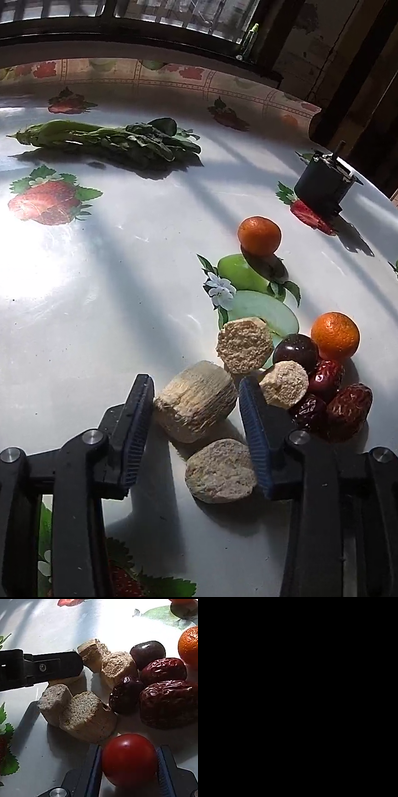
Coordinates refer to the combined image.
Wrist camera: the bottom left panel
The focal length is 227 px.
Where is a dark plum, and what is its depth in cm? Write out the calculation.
Position in the image: (148, 653)
Edges: (134, 660), (163, 645)
Size in pixels = sqrt((163 - 134)**2 + (660 - 645)**2) = 33 px
True size ~ 2.3 cm
Distance = focal length * true size / size in pixels = 227 * 2.3 / 33 = 15.8 cm
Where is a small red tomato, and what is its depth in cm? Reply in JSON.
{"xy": [129, 765], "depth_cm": 10.1}
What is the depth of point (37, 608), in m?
0.323
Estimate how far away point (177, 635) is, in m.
0.185
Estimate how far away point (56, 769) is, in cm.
14.0
